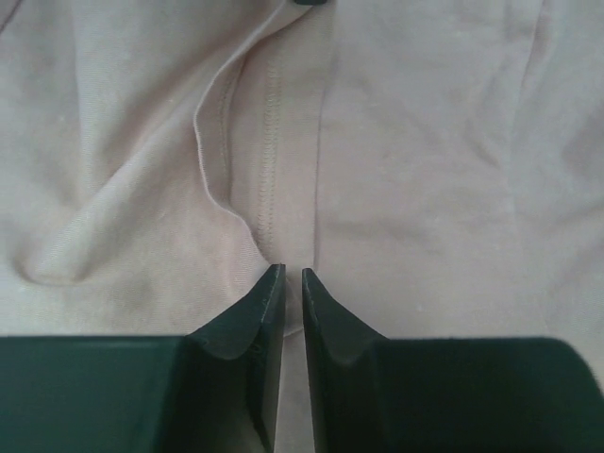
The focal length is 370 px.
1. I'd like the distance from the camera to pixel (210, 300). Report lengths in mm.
158 mm
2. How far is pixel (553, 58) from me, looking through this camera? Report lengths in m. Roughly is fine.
0.18 m
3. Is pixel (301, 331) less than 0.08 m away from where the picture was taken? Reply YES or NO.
NO
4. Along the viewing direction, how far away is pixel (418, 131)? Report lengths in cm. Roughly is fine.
17 cm
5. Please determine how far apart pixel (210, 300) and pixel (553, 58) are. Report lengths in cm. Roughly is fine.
20 cm
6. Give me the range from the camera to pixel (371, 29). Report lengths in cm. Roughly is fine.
18 cm
